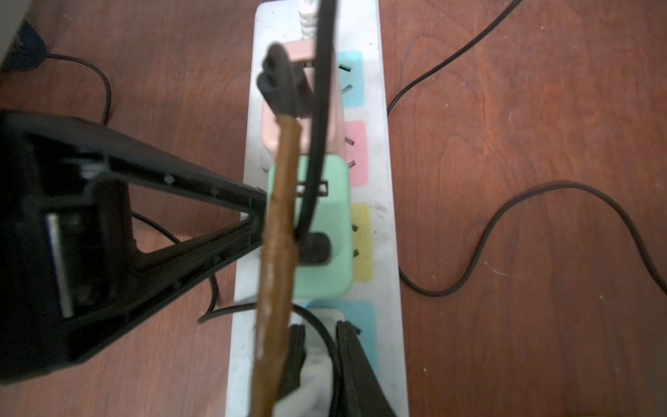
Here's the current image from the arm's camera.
Please estimate how far the spot at pixel [585, 33] lies from the spot at pixel [62, 274]. (Unit: m)
About 0.278 m.
What's farther from the viewpoint: the spot at pixel [62, 274] or the spot at pixel [78, 60]?
The spot at pixel [78, 60] sits farther back.
Can you measure the spot at pixel [450, 167] to the spot at pixel [568, 279] (m)?
Best guess: 0.078 m.
farther from camera: the spot at pixel [585, 33] or the spot at pixel [568, 279]?
I think the spot at pixel [585, 33].
What distance separates the spot at pixel [78, 60] from the spot at pixel [571, 310] (m)?
It's about 0.379 m.
Find the depth of the spot at pixel [450, 167]. (Unit: m)
I'd say 0.139 m.
The spot at pixel [571, 310] is how far from the camera (m)?
It's 0.116 m away.
